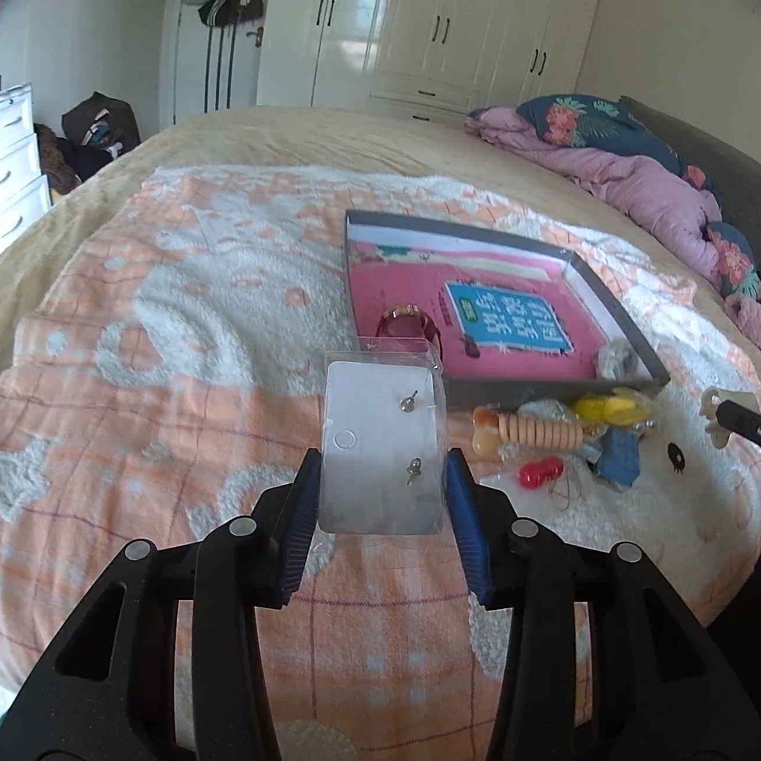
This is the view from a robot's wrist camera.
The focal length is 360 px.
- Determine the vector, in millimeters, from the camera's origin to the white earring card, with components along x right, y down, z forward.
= 1, 13, 119
